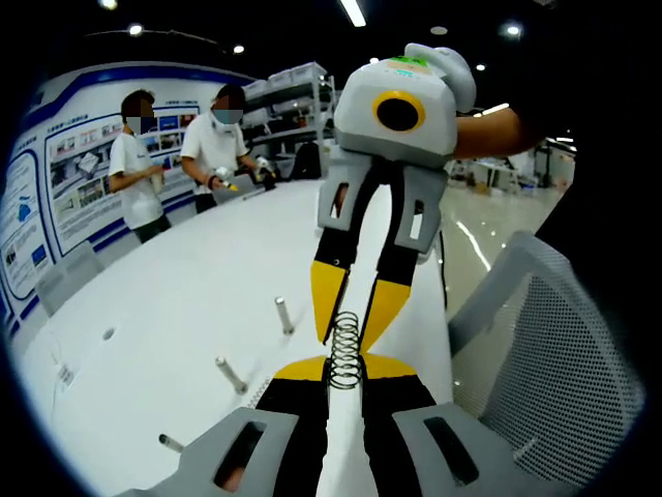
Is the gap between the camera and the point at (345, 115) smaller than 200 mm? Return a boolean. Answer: true
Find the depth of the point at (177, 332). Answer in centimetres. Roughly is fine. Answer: 28 cm
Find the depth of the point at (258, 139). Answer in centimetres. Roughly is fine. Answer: 207 cm
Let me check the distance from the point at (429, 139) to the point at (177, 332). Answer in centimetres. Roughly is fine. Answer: 42 cm
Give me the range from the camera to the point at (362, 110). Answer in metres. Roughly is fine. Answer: 0.10 m
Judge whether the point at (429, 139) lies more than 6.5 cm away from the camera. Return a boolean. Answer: true
